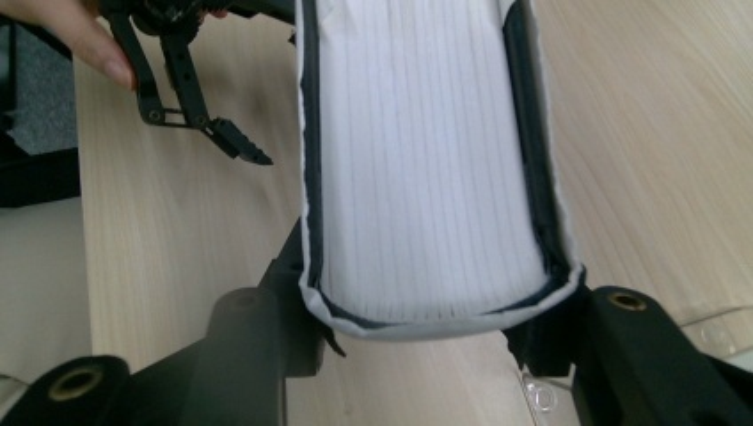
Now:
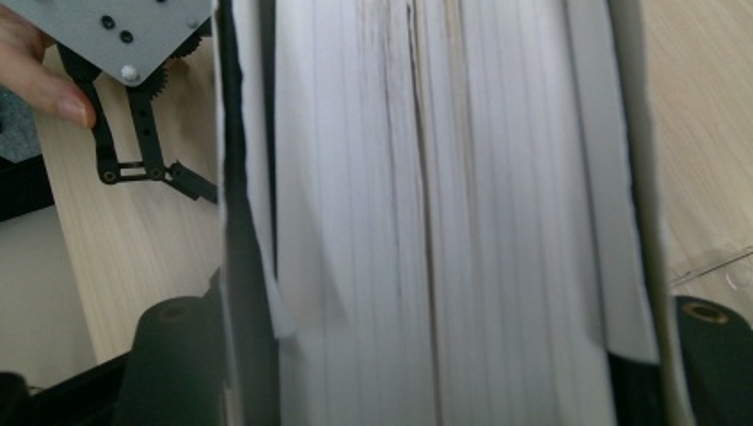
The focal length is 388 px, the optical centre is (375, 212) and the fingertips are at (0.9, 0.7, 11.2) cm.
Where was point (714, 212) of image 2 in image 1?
[691, 272]
